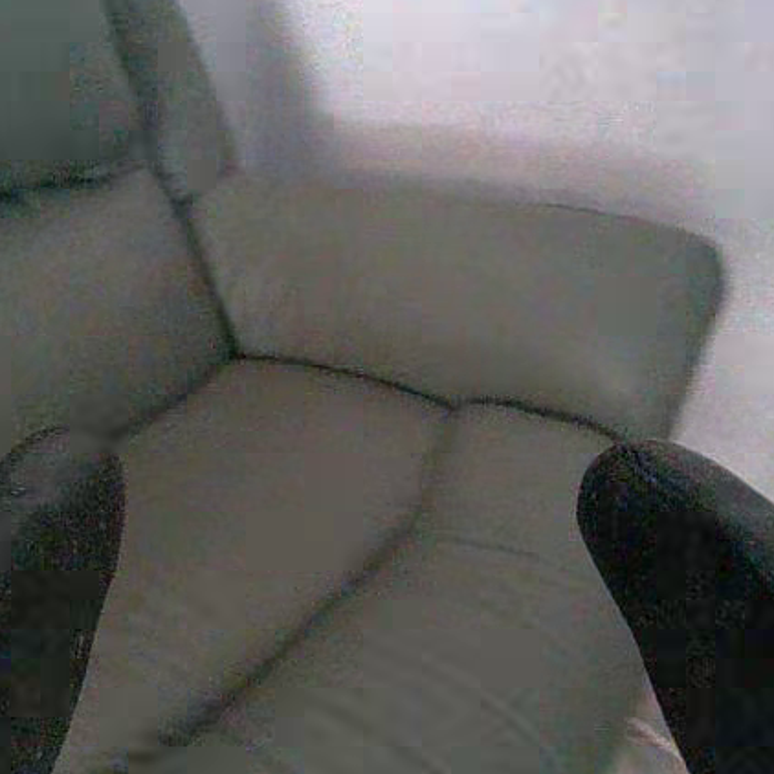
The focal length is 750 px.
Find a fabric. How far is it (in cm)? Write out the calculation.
Position in the image: (457, 299)
Edges: (430, 392), (467, 200)
Size in pixels = sqrt((467 - 430)^2 + (392 - 200)^2) = 196 px
Actual size: about 21.9 cm
Distance = focal length * actual size / size in pixels = 750 * 21.9 / 196 = 83.8 cm
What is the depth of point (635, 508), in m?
0.090
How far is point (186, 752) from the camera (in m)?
0.491
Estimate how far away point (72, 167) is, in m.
0.816
